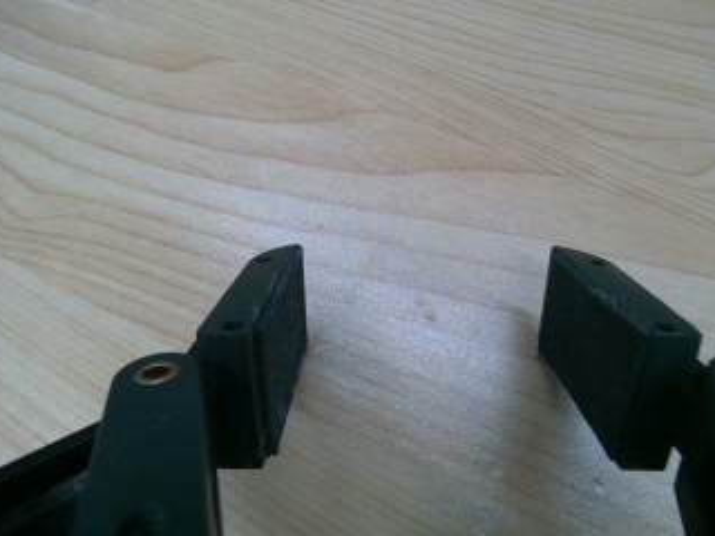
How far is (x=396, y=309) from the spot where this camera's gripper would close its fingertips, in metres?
0.009

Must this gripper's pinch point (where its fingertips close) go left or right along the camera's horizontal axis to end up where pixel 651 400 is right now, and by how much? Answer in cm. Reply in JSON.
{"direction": "right", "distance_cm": 2.7}

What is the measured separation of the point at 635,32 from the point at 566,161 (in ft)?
0.22

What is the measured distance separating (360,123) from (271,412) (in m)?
0.10

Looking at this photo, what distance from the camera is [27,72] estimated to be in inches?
6.32

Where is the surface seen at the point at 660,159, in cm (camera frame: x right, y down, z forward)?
(8.7, -3.1, 13.4)

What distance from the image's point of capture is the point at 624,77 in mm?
149

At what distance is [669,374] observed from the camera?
66mm

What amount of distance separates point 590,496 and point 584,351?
3.7 centimetres

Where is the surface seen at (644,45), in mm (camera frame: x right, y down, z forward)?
(96, -75, 156)

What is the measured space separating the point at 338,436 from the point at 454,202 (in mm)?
67

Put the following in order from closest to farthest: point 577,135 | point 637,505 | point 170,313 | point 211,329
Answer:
1. point 211,329
2. point 637,505
3. point 170,313
4. point 577,135

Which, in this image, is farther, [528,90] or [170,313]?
[528,90]

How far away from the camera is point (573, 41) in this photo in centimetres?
15.8

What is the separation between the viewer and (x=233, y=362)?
68 mm

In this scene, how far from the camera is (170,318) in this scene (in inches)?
4.66

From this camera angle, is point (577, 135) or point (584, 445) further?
point (577, 135)

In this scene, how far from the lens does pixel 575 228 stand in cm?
12.4

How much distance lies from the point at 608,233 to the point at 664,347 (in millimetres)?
66

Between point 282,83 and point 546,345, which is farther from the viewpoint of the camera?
point 282,83

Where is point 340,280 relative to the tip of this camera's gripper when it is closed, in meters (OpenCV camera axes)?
(-0.019, -0.003, 0.009)

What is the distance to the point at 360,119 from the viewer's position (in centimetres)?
14.5

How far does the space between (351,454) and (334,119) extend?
95 mm

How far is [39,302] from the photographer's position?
0.399ft

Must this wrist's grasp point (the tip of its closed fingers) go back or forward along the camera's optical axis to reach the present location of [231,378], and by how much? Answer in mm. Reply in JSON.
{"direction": "back", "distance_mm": 43}

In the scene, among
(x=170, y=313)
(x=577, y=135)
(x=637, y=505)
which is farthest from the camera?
(x=577, y=135)

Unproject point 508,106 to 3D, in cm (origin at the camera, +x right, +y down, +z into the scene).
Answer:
(4.6, -4.9, 14.6)
